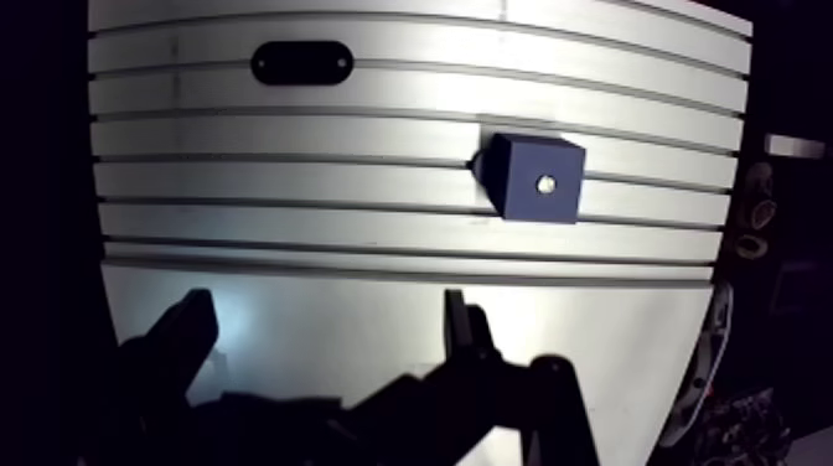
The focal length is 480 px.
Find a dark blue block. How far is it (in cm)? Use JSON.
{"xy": [527, 169], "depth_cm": 42.2}
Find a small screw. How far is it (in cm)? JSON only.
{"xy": [548, 184], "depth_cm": 42.7}
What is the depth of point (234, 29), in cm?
43.0
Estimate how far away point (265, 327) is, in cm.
53.7
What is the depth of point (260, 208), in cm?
49.9
